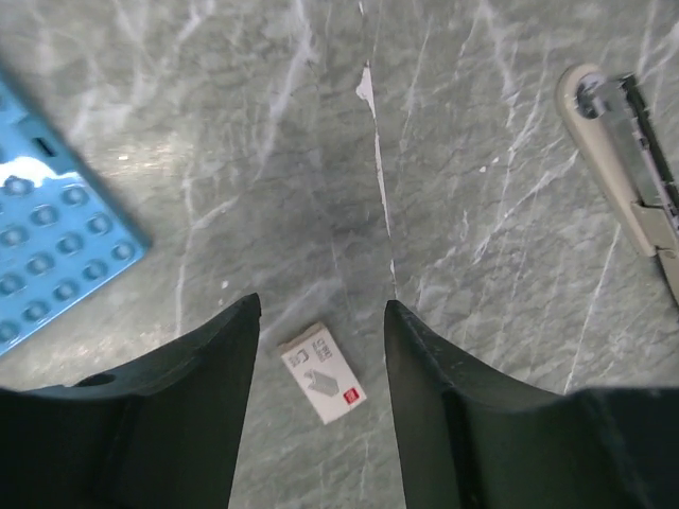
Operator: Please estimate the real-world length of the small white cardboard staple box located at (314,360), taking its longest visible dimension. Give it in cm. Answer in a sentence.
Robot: The physical length of the small white cardboard staple box located at (314,360) comes to roughly 5.5 centimeters.
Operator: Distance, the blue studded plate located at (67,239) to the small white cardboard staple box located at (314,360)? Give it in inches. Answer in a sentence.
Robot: The direct distance between the blue studded plate located at (67,239) and the small white cardboard staple box located at (314,360) works out to 5.5 inches.
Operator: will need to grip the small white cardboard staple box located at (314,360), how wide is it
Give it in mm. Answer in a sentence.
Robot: The breadth of the small white cardboard staple box located at (314,360) is about 30 millimeters.
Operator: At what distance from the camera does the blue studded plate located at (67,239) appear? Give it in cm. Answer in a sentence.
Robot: The distance between the lens and the blue studded plate located at (67,239) is 19.0 centimeters.
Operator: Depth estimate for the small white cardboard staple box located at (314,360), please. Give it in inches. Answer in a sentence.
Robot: The distance from the camera to the small white cardboard staple box located at (314,360) is 9.4 inches.
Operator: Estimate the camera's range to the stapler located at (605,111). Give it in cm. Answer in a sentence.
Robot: The stapler located at (605,111) appears at a camera distance of 26.1 centimeters.
